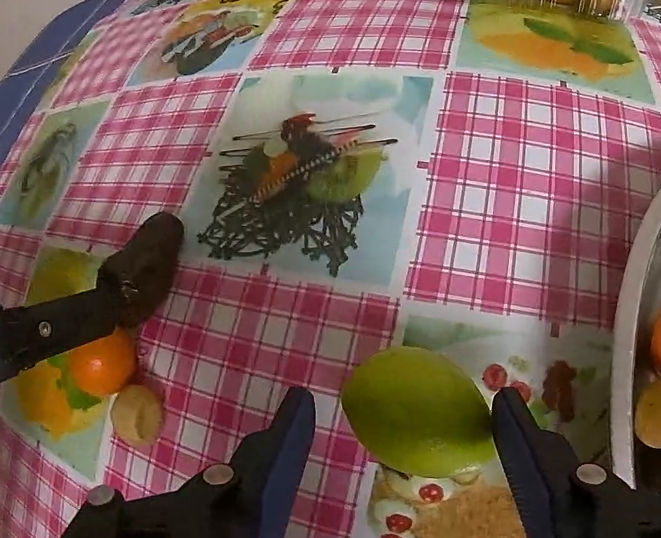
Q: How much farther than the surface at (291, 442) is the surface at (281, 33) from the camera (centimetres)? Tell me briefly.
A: My estimate is 15.9 cm.
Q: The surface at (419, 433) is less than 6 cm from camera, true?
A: no
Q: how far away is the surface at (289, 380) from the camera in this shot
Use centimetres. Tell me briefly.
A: Estimated at 16.0 cm.
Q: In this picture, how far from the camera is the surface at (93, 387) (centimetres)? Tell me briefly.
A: I'd say 15.8 cm.
